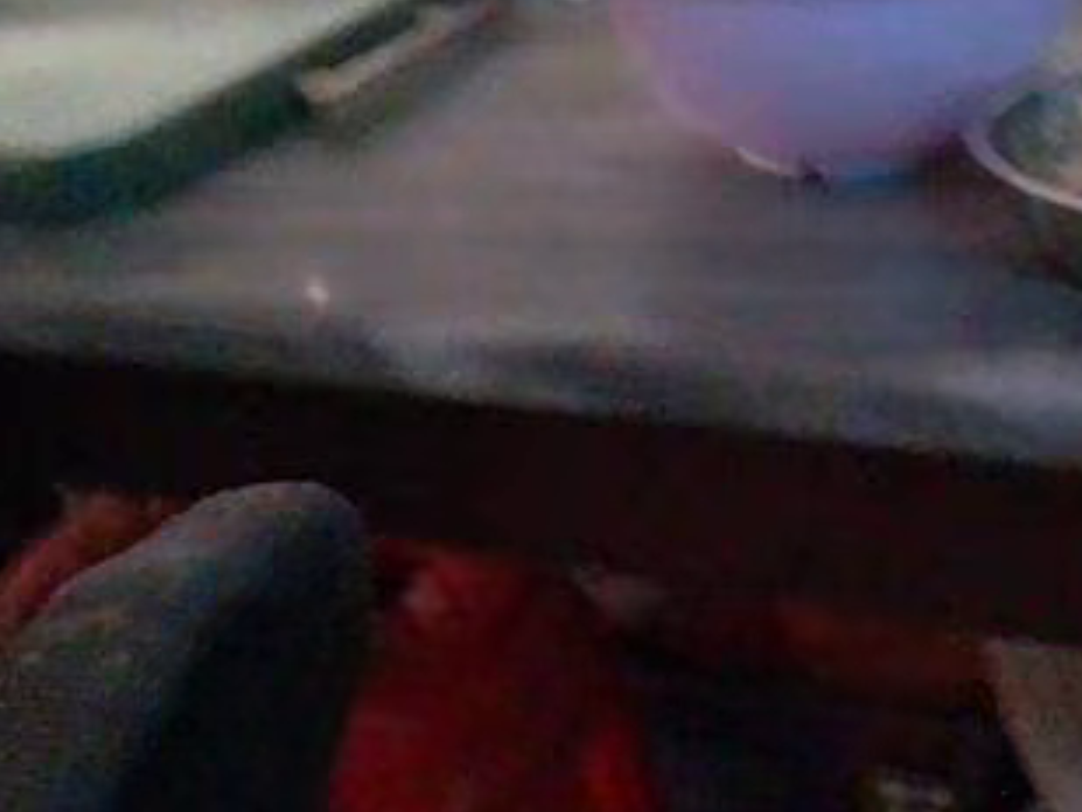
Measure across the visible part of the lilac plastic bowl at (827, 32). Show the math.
Real size: about 12.1 cm
Edge pixels: (623, 45), (1067, 17)
Size in pixels = sqrt((1067 - 623)^2 + (45 - 17)^2) = 445 px
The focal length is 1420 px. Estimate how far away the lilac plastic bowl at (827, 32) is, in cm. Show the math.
Depth = focal length * real size / size in pixels = 1420 * 12.1 / 445 = 38.6 cm
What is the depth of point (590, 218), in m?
0.39
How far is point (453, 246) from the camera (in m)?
0.38
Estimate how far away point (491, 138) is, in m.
0.44
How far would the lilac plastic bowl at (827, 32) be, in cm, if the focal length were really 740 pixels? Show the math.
Depth = focal length * real size / size in pixels = 740 * 12.1 / 445 = 20.1 cm
